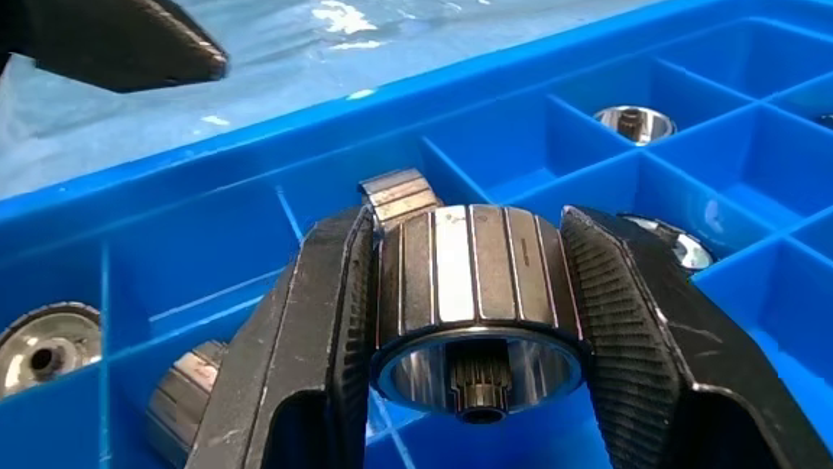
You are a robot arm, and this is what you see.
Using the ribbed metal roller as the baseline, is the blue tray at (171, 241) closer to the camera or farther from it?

farther

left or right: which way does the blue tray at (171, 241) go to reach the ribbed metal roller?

right

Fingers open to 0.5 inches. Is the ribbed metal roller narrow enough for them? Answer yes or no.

no

